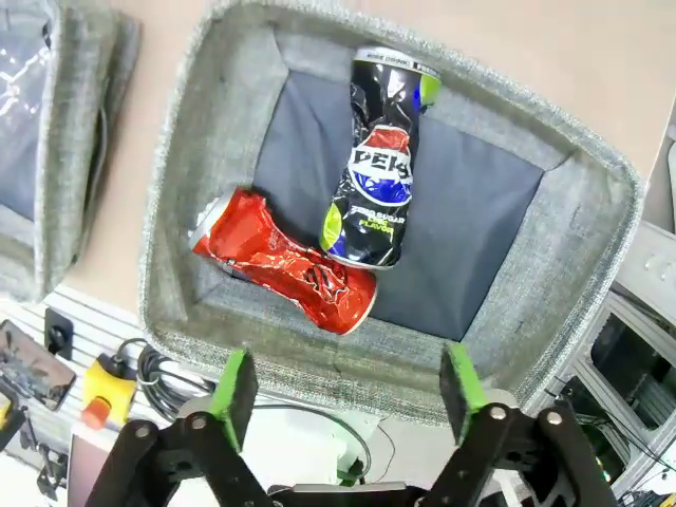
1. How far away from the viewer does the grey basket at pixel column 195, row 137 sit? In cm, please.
22.5
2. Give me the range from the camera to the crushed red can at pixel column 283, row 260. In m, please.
0.249
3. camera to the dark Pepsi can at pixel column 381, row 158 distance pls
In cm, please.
21.2
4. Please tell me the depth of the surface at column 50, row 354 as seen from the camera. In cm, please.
42.7
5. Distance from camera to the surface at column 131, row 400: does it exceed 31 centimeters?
Yep.
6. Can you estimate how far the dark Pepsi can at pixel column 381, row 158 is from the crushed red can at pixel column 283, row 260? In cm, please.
9.2
